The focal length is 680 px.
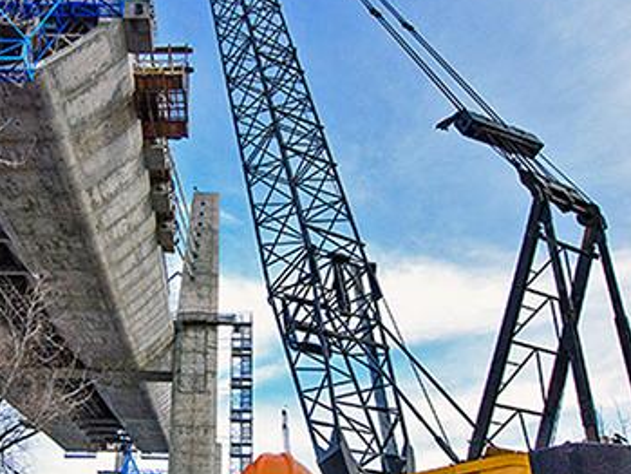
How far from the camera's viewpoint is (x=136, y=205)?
63.4 feet

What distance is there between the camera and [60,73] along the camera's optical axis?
13468 millimetres

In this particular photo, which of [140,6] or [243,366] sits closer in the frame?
[140,6]

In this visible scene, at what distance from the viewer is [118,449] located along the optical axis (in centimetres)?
4185

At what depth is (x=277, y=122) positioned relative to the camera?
22.9 m

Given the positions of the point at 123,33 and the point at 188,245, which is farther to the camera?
the point at 188,245

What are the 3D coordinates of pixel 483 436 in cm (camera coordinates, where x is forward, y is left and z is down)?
(1120, -256, 316)

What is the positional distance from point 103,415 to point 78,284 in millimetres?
18696

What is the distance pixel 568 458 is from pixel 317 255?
1209 cm

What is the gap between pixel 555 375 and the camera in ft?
37.8

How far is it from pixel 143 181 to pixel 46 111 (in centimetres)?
594

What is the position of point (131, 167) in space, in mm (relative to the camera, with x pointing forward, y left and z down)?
(18028, 5000, -1892)

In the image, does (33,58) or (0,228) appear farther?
(0,228)

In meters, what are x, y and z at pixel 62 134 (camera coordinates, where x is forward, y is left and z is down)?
(14.14, 5.44, -2.22)

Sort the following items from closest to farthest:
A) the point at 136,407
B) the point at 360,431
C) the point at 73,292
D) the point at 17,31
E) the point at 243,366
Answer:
the point at 17,31 → the point at 360,431 → the point at 73,292 → the point at 136,407 → the point at 243,366

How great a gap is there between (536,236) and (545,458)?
4732 millimetres

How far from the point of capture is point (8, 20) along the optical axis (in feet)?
36.1

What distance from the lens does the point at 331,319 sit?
59.5 feet

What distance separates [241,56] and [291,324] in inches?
461

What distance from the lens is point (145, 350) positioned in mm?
25283

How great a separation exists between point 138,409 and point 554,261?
2340cm

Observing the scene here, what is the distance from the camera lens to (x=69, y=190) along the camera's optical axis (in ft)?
50.5

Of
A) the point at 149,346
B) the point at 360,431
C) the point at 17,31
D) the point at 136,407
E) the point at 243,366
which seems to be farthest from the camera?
the point at 243,366
